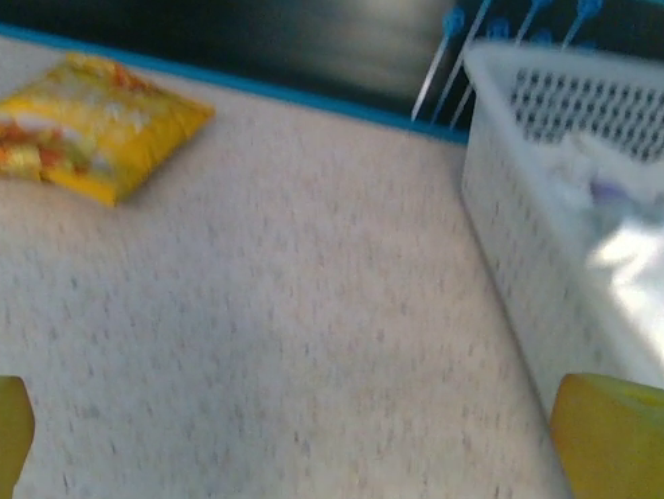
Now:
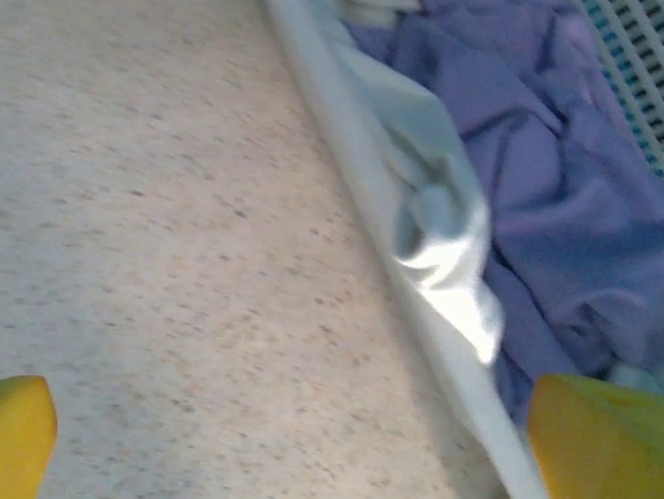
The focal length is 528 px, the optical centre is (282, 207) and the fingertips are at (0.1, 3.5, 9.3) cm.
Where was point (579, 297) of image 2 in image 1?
out of view
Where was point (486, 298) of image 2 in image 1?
out of view
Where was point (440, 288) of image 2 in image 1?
[635, 285]
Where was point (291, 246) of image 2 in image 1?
[443, 354]
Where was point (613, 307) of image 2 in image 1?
out of view
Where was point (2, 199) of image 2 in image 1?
[217, 224]
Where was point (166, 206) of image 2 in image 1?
[341, 280]
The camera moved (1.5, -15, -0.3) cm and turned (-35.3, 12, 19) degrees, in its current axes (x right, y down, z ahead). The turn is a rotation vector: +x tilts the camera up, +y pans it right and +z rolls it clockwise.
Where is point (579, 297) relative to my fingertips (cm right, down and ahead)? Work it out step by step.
In image 1: out of view, so can't triangulate
Depth by eye: about 22.9 cm
Right of the camera: about 13.0 cm
Down from the camera: about 4.0 cm
Offset = (right, down, depth) - fingertips = (13.0, 4.0, 22.9) - (0.1, 3.5, 9.3) = (12.9, 0.5, 13.6) cm
If I closed now, would that point be between the fingertips? no
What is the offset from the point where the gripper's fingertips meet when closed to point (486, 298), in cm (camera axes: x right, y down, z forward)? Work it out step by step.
In image 1: out of view, so can't triangulate
Depth by eye: about 19.1 cm
Right of the camera = (x - centre x) * depth / focal length = (486 - 282) * 19.1 / 528 = 7.4 cm
Down from the camera = (y - centre y) * depth / focal length = (298 - 207) * 19.1 / 528 = 3.3 cm
Offset = (right, down, depth) - fingertips = (7.4, 3.3, 19.1) - (0.1, 3.5, 9.3) = (7.3, -0.2, 9.8) cm
If I closed now, would that point be between the fingertips? no
